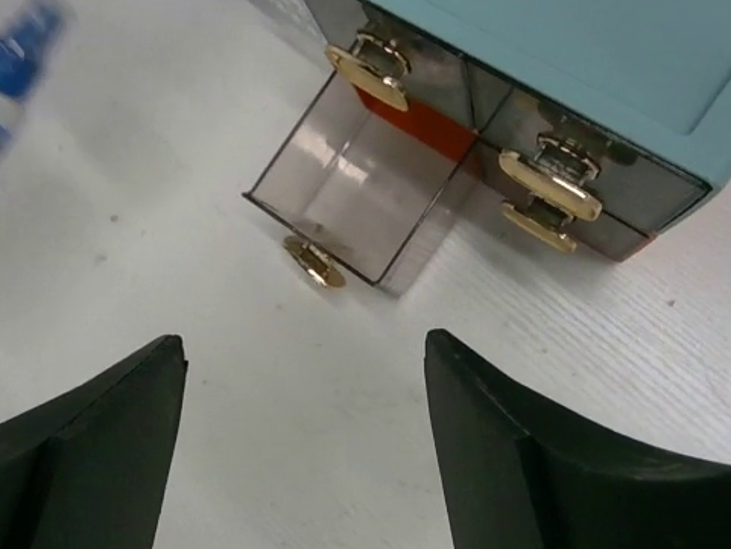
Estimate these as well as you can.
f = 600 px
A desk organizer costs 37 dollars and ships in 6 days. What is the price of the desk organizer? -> The desk organizer costs 37 dollars.
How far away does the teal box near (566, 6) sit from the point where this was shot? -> 18.5 cm
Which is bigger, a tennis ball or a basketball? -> A basketball
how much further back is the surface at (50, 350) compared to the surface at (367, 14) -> 16.5 cm
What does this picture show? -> A gripper's two dark fingers reach toward a small light blue cabinet with clear drawers and gold knobs, one of them open, on a pale surface.
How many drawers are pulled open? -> One drawer is pulled open.
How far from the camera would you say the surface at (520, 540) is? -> 8.1 cm
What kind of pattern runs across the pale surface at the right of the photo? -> Fine parallel lines
